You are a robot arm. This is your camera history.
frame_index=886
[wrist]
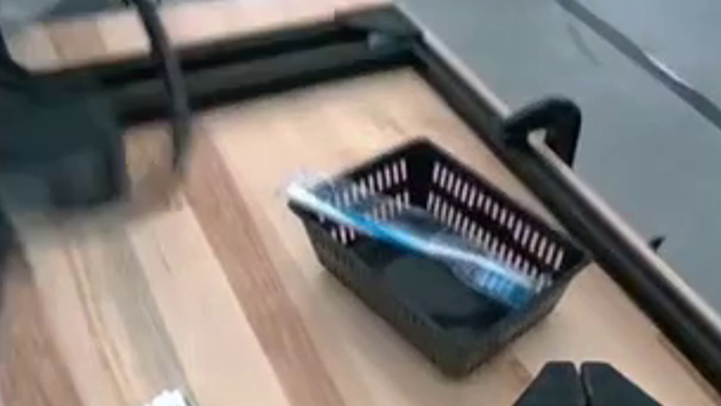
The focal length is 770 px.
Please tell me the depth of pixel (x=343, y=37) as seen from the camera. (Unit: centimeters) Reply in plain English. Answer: That's 71.3cm.
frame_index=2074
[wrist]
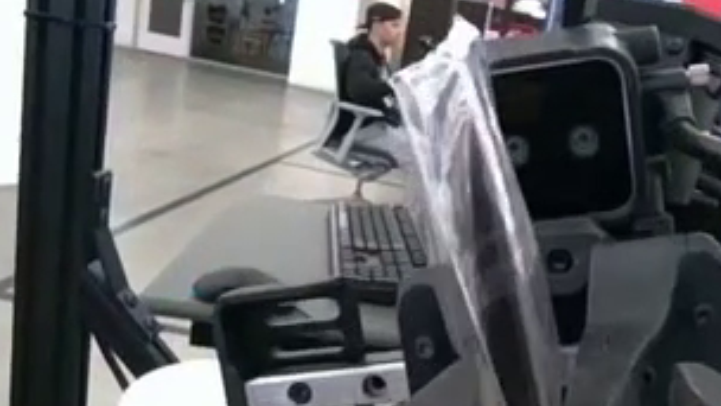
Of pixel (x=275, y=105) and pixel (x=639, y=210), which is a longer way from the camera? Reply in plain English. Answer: Farther: pixel (x=275, y=105)
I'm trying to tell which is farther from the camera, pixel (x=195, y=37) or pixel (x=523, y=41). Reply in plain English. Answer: My answer is pixel (x=195, y=37).
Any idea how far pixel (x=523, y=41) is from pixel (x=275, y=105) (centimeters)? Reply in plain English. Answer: Just about 542.8cm.
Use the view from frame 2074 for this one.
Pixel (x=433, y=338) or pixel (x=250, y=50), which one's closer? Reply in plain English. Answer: Pixel (x=433, y=338) is nearer the lens.
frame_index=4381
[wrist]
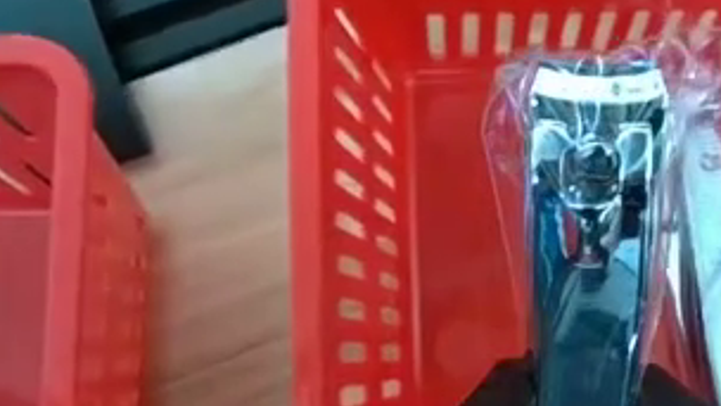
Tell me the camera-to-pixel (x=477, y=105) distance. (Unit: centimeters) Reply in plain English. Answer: Depth: 17.1cm.
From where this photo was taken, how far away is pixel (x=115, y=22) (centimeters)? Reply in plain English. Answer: 18.6cm, roughly.
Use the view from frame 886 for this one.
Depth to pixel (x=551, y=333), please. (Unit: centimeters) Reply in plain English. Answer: 46.9cm.
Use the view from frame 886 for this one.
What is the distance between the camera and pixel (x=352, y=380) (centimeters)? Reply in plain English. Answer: It's 44.7cm away.
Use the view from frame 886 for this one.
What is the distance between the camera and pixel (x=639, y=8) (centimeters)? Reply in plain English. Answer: Around 268.8cm.
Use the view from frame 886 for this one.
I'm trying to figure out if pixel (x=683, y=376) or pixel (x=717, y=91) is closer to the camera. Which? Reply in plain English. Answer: It looks like pixel (x=683, y=376) is nearer.
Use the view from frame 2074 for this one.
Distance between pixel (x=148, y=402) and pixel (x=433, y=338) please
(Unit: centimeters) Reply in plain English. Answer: It's about 26.9cm.
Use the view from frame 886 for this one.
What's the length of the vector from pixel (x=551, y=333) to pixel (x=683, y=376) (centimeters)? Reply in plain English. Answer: I get 8.6cm.
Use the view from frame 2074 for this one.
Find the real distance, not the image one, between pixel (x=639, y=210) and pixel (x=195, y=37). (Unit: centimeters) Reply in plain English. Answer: Close to 592.3cm.
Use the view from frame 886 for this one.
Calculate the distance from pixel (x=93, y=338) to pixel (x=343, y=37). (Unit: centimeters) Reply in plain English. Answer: ~35.6cm
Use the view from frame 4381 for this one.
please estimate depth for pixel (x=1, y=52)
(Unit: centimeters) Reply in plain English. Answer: Close to 12.3cm.
